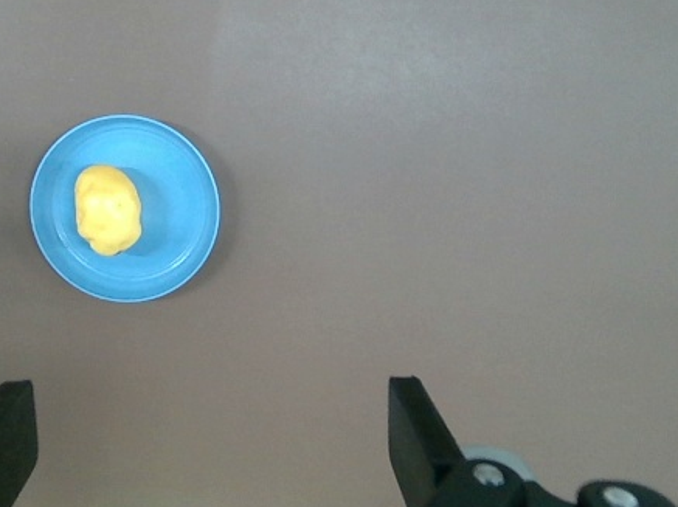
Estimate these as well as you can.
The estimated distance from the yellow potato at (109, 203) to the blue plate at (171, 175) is 7 centimeters.
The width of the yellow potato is 6 centimeters.
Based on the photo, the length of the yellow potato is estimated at 9 centimeters.
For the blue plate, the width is 20 centimeters.
